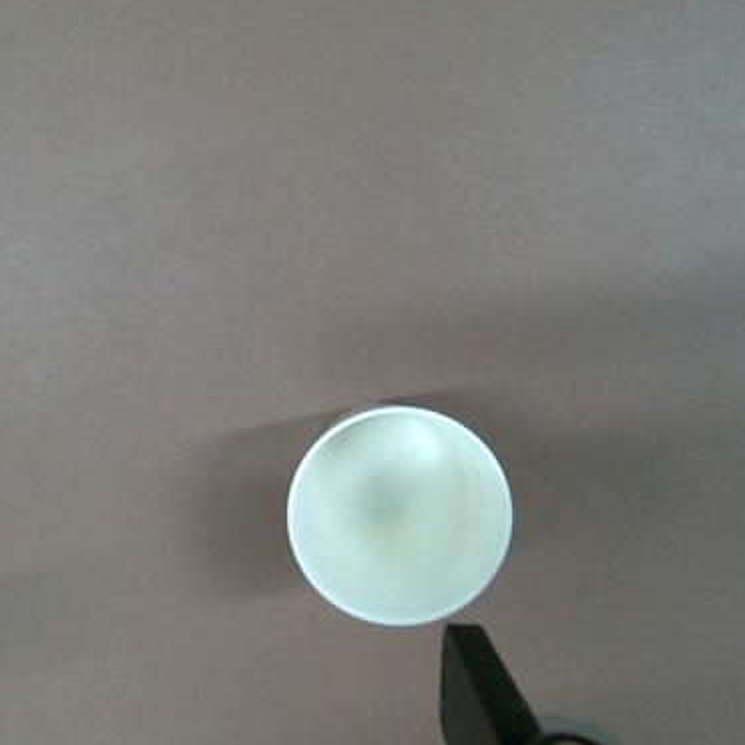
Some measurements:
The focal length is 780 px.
[request] Looking at the gripper, is the white cup seen at (400, 509) off to its left or its right? Tell me briefly.
[reply] Hmm, right.
[request] how far do the fingers have to go forward to get to the white cup seen at (400, 509)
Round it. Tell me briefly.
[reply] 19 centimetres or so.
